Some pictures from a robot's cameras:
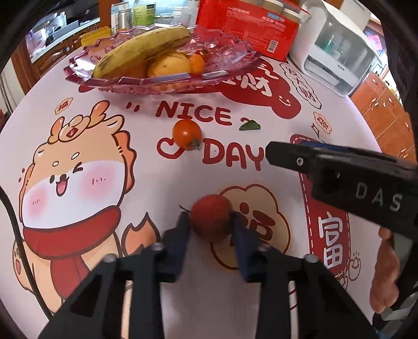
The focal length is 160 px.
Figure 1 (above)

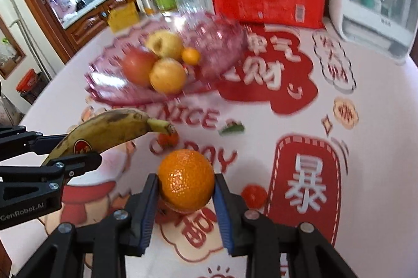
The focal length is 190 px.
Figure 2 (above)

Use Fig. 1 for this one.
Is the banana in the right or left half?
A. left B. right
A
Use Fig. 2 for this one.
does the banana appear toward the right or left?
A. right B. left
B
